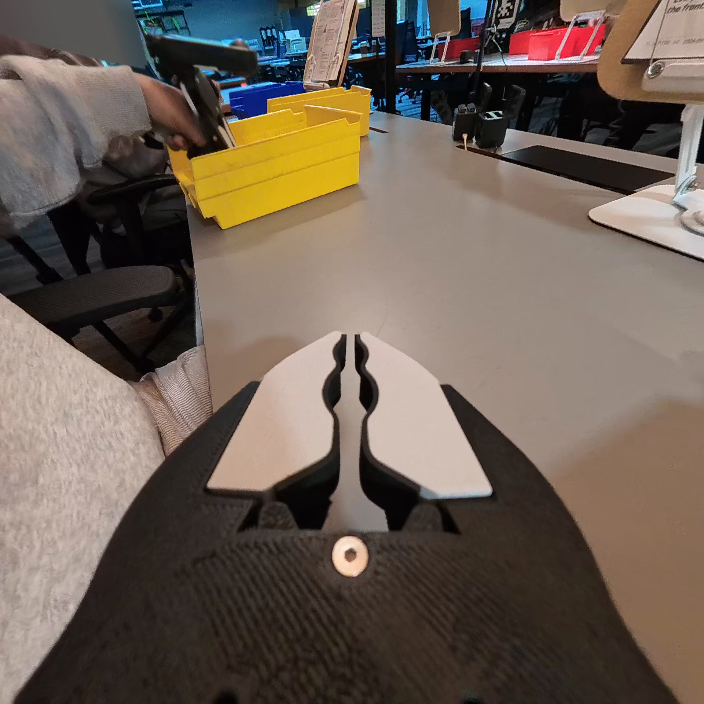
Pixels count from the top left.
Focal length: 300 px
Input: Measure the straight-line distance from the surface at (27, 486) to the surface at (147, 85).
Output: I'd say 46.5 cm.
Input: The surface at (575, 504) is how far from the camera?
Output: The camera is 16.3 cm from the surface at (575, 504).
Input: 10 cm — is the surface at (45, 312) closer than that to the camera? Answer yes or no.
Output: no
